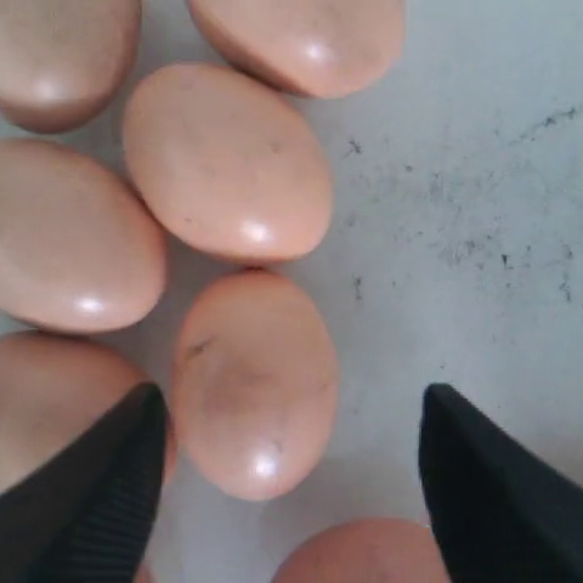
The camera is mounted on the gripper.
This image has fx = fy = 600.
- I'm about to grab the egg located at x=228, y=169. How wide is it?
- Roughly 5.5 centimetres.
- From the camera, how far is the egg located at x=228, y=169?
- Looks like 13.5 centimetres.
